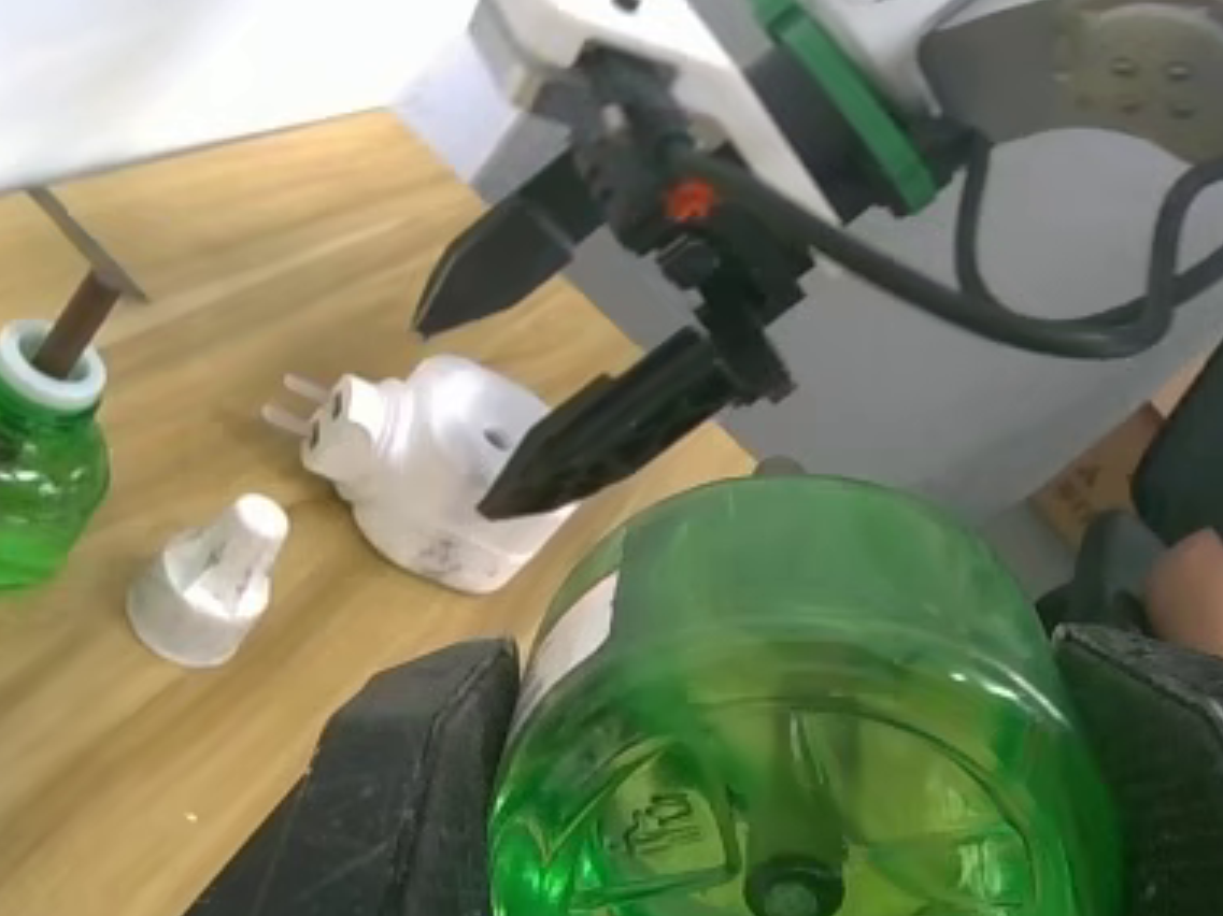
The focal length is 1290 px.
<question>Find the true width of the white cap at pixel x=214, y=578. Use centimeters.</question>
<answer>2.5 cm wide.</answer>
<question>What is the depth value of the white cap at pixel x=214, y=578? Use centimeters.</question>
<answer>Around 27.6 cm.</answer>
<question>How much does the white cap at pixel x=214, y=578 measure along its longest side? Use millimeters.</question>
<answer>I'd put the white cap at pixel x=214, y=578 at 42 mm.</answer>
